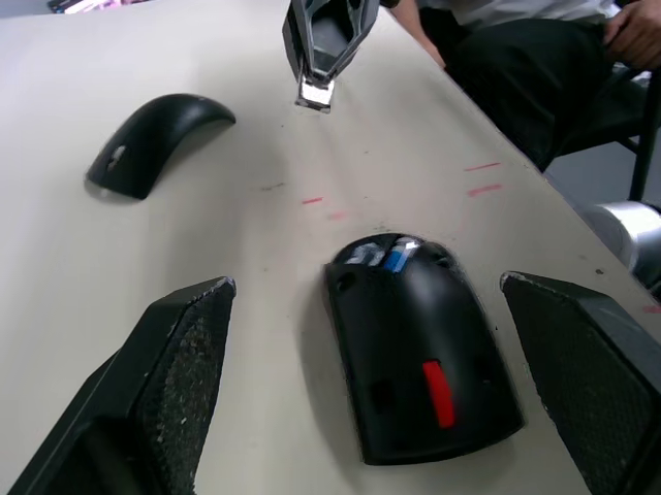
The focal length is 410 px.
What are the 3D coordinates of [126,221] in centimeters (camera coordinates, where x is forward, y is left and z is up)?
(25.6, 13.0, 1.7)

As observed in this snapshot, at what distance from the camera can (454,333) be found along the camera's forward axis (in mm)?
148

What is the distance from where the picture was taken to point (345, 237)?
22.3 cm

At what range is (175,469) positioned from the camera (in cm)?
6.3

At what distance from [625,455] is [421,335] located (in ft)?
0.287

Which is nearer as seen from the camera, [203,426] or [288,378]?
[203,426]

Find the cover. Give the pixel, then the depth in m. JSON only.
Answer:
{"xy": [155, 140], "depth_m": 0.262}

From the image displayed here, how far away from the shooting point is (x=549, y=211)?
0.224 metres

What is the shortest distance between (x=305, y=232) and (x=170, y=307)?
0.157m

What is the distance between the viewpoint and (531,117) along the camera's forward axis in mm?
783

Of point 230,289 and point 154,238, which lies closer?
point 230,289

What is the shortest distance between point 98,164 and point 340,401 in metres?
0.231

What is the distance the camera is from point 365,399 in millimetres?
141

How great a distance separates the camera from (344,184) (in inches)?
10.02

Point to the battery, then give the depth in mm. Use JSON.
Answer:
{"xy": [396, 256], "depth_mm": 176}

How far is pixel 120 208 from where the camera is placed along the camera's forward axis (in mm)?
265

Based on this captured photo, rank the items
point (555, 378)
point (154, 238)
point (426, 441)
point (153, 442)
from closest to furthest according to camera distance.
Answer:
point (153, 442)
point (555, 378)
point (426, 441)
point (154, 238)

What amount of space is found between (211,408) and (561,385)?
0.068 metres

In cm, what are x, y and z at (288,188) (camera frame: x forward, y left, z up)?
(25.7, 2.7, 3.7)
